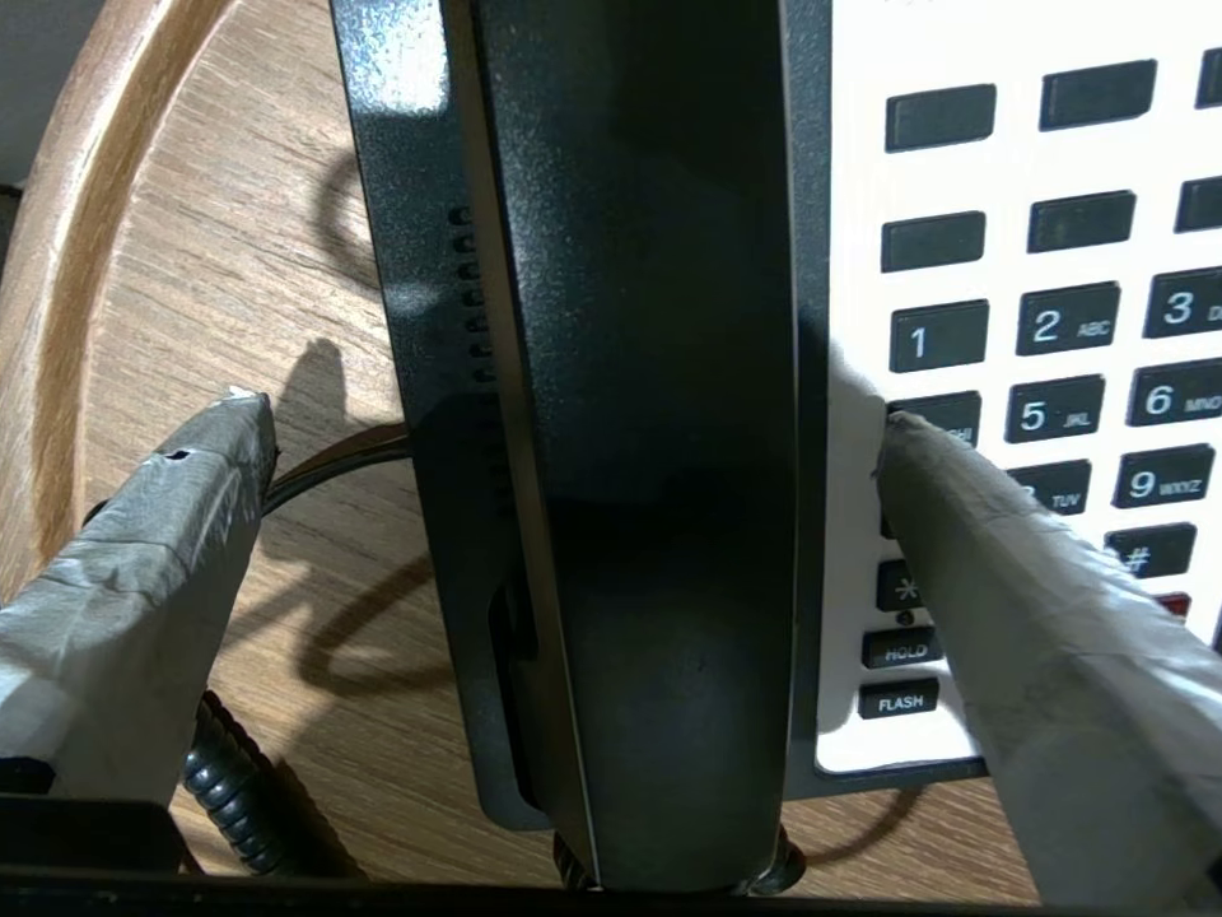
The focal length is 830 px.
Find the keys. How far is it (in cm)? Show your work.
Location: (1071, 320)
Edges: (1019, 325), (1116, 312)
Span in the image = sqrt((1116 - 1019)^2 + (325 - 312)^2) = 98 px
Physical span ≈ 1.5 cm
Depth = focal length * physical span / span in the image = 830 * 1.5 / 98 = 12.7 cm
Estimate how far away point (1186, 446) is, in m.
0.137
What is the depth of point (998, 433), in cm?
13.8
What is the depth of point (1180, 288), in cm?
12.9
